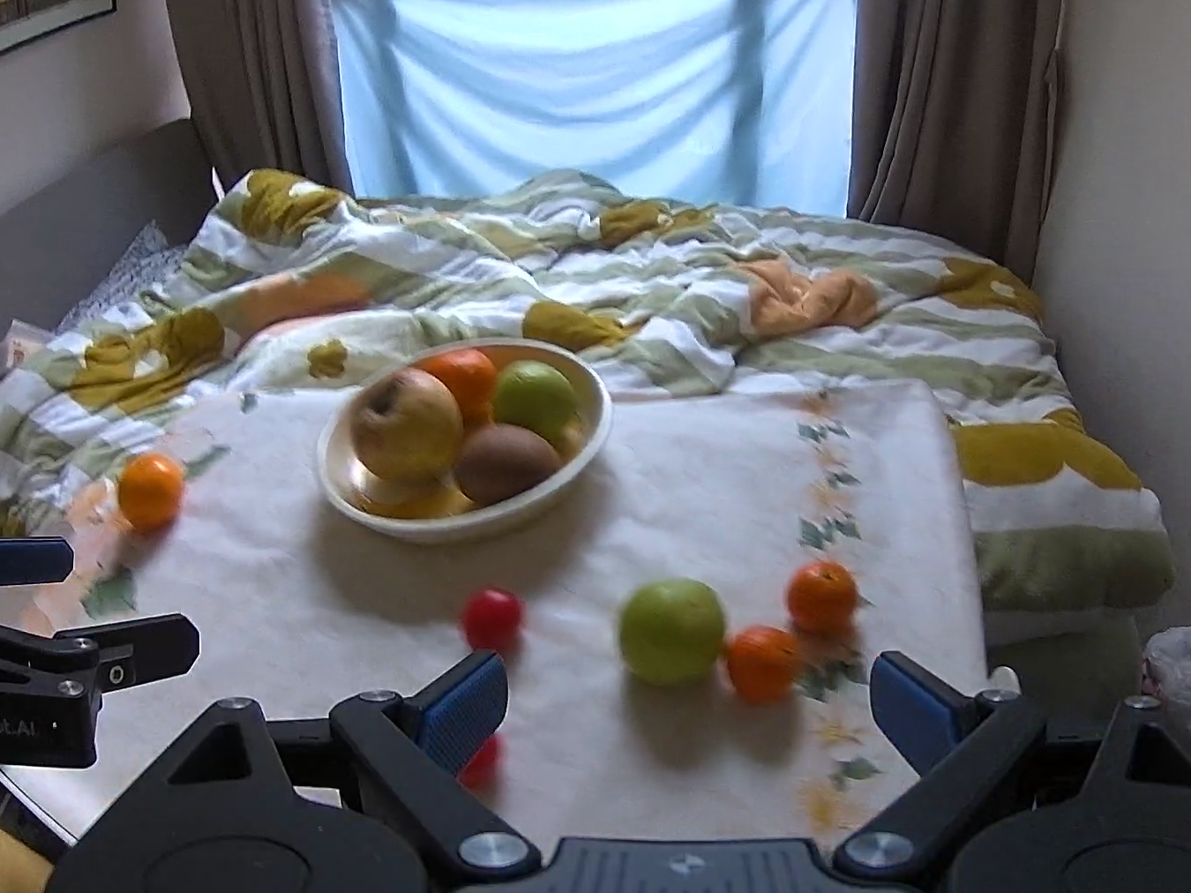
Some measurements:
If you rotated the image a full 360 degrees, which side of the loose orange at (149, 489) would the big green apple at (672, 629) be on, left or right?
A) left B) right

B

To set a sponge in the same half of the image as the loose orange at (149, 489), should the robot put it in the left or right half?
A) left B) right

A

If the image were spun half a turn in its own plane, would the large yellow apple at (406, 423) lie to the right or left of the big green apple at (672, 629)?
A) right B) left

A

